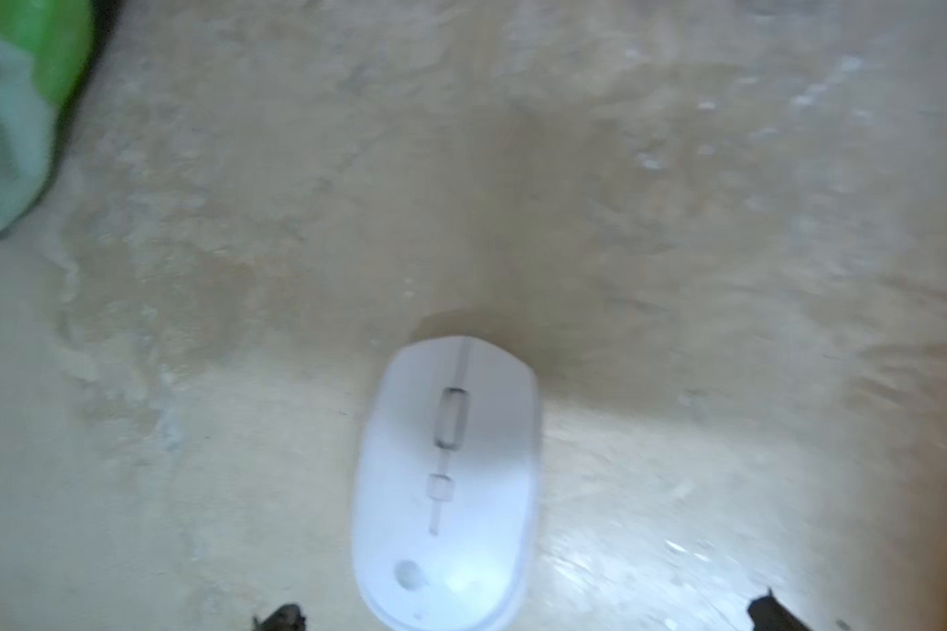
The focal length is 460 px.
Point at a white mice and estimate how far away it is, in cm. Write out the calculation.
Position in the image: (446, 486)
Edge pixels: (356, 486), (537, 495)
Size in the image = sqrt((537 - 356)^2 + (495 - 486)^2) = 181 px
True size: about 5.8 cm
Distance from the camera = focal length * true size / size in the image = 460 * 5.8 / 181 = 14.7 cm
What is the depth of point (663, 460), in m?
0.158
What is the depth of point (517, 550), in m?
0.141
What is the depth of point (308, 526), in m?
0.175
